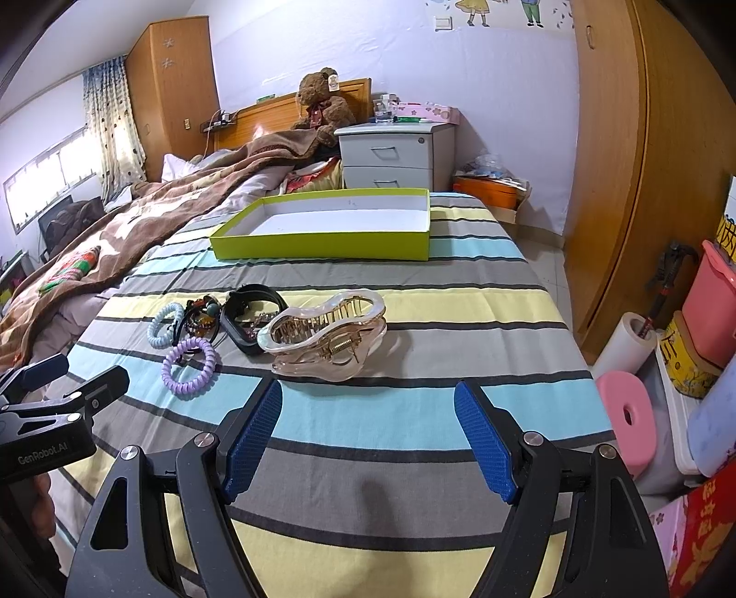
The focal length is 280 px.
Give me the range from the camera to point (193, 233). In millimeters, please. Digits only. 446
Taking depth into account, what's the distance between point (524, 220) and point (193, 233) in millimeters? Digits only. 1443
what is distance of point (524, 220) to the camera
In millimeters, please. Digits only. 1260
